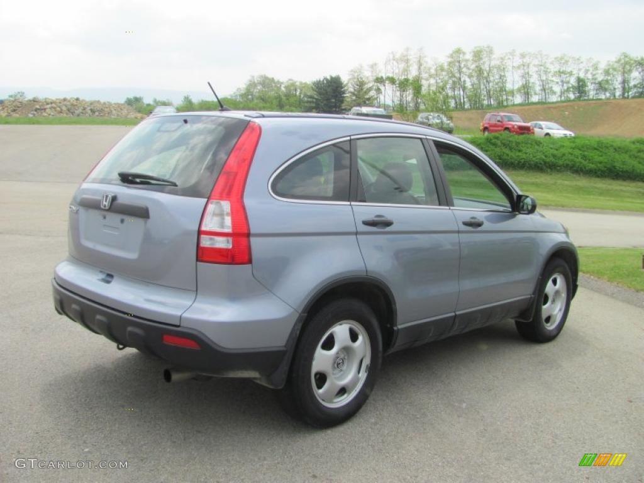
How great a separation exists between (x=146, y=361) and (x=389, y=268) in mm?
2053

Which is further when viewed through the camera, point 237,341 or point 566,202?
point 566,202

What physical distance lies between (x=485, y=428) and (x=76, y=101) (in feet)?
205

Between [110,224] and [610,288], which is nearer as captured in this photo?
[110,224]

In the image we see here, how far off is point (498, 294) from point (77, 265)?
3.23 metres

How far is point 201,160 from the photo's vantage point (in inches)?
138

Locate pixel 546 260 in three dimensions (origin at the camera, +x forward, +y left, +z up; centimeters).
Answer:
(554, -204, -17)

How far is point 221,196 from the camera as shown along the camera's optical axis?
328 centimetres

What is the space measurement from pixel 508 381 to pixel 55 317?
13.2 ft

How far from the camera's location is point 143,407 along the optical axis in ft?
12.8

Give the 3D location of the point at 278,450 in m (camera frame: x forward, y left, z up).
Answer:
(3.47, 0.25, -1.19)

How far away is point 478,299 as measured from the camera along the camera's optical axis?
189 inches

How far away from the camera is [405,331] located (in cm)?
420

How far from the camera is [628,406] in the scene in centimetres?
439

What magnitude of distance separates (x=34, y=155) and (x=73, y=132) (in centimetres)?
831

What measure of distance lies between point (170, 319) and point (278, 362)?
0.64 meters

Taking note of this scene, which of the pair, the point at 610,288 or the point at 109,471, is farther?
the point at 610,288

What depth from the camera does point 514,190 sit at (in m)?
5.27

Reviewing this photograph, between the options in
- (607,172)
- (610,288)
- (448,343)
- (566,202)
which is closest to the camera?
(448,343)

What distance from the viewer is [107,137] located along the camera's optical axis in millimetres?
32500

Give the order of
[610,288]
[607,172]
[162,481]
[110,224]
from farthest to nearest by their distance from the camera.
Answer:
[607,172] → [610,288] → [110,224] → [162,481]

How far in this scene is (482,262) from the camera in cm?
479

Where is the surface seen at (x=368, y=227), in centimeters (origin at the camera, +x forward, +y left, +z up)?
(386, -29, 9)
